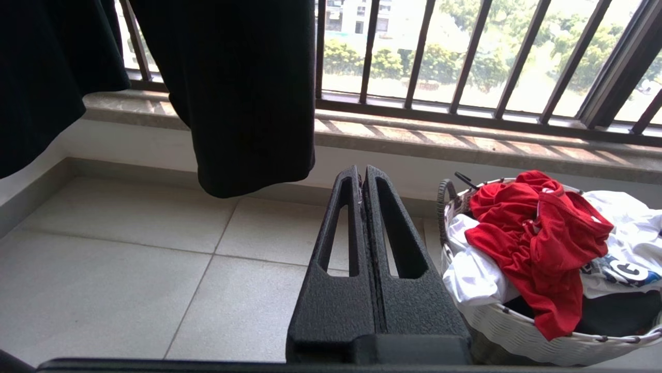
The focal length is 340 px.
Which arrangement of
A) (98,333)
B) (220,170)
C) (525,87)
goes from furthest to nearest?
1. (525,87)
2. (98,333)
3. (220,170)

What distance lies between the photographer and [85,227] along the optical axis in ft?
3.184

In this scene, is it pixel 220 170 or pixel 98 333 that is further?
pixel 98 333

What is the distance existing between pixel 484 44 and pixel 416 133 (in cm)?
27.7

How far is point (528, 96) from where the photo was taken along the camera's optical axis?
93.1 centimetres

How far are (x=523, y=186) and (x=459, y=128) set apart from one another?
42.9cm

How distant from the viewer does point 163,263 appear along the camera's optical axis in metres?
0.897

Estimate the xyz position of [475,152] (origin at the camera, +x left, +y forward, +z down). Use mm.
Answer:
(-392, 900, -102)

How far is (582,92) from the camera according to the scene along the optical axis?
0.921 m

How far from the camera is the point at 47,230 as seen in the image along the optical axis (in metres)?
0.954

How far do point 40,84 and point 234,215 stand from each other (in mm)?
684

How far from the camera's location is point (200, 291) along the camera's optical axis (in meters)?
0.844

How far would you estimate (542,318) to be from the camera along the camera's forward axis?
44.9 cm

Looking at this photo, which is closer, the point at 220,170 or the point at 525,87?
the point at 220,170

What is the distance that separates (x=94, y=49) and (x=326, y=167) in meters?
0.636

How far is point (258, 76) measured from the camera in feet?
1.016

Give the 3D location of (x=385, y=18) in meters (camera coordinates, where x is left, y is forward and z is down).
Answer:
(-0.140, 0.834, -0.429)

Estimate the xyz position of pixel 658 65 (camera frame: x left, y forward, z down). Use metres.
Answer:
(-0.837, 0.845, -0.317)

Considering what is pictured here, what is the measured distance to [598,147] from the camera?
0.930 metres

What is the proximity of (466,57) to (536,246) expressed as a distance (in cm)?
55.7

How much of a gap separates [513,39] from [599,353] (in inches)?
27.98

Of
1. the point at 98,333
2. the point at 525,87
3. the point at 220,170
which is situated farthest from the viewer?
the point at 525,87
